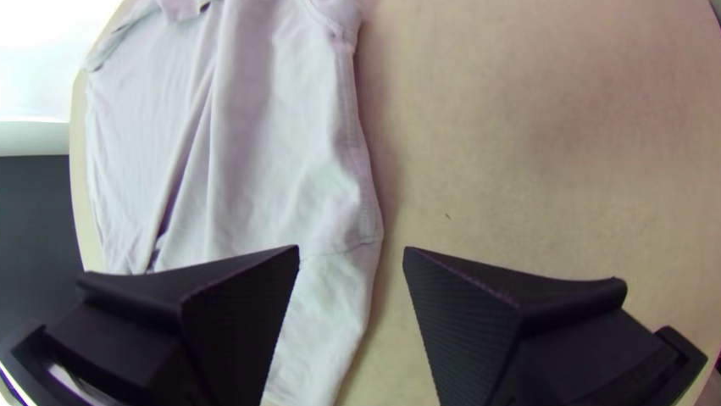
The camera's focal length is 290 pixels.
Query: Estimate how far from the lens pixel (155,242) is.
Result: Pixel (155,242) sits about 0.288 m away.
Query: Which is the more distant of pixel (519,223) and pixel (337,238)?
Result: It's pixel (337,238).
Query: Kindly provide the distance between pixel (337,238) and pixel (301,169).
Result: They're about 0.052 m apart.
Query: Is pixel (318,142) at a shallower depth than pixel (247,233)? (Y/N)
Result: Y
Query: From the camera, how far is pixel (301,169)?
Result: Around 0.192 m.
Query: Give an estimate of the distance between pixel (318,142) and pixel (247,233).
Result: The distance is about 0.095 m.
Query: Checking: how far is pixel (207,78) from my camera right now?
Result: 0.219 m, roughly.
